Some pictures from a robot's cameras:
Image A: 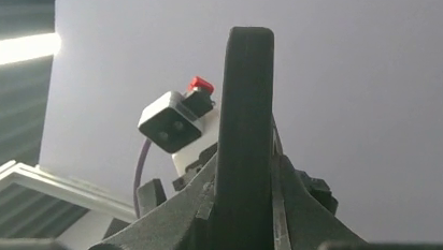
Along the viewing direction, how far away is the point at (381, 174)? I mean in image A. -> Approx. 82.3 cm.
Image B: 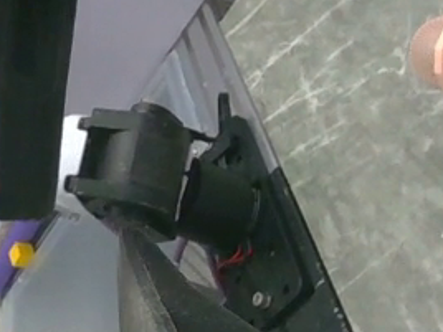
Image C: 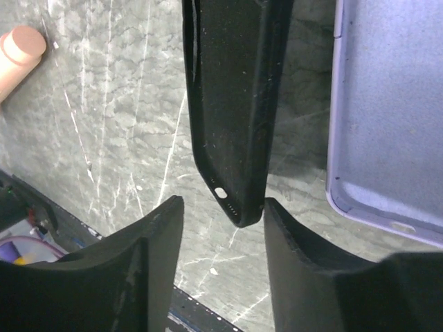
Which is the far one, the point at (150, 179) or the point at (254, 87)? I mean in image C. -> The point at (150, 179).
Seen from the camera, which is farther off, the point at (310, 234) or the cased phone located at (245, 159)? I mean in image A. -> The cased phone located at (245, 159).
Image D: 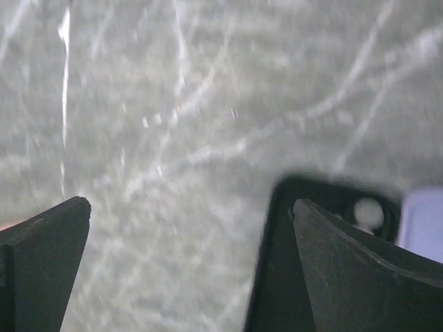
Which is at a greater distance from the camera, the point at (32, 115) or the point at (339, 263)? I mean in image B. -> The point at (339, 263).
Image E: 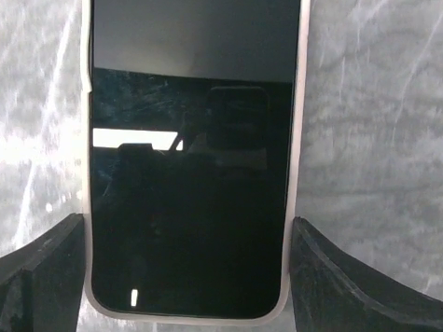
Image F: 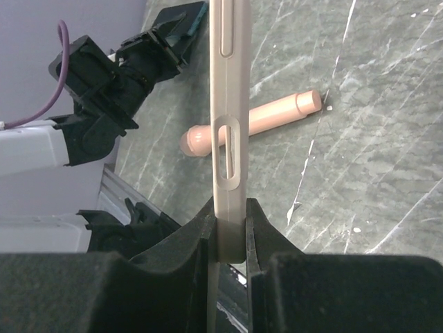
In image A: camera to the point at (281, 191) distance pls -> Approx. 10.6 cm.
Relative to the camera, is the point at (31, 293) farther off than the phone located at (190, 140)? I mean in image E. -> No.
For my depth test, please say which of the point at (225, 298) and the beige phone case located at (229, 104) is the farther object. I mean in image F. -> The point at (225, 298).
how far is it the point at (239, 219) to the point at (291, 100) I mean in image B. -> Approx. 11.2 cm.
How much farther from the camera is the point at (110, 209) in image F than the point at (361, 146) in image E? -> 60.1 cm.
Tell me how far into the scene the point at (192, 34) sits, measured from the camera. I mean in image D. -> Approx. 22.4 cm.
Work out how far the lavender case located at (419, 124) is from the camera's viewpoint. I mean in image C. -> Approx. 11.9 cm.
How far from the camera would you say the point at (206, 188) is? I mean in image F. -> Approx. 50.2 cm.
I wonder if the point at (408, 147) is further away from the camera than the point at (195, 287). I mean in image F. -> Yes.
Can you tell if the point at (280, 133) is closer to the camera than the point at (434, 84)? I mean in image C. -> No.
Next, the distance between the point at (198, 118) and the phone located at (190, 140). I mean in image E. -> Approx. 0.8 cm.
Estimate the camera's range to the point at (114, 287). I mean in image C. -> Approx. 6.7 cm.
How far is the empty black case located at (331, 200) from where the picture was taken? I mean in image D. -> Approx. 22.1 cm.
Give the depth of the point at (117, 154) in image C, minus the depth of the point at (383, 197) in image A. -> -55.1 cm.
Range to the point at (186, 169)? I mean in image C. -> Approx. 23.3 cm.
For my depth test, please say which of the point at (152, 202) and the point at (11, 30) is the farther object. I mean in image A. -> The point at (11, 30).
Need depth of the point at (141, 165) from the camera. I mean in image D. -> Approx. 25.3 cm.
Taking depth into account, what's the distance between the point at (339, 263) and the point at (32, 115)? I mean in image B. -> Approx. 40.2 cm.
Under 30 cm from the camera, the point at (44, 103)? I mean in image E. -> Yes.
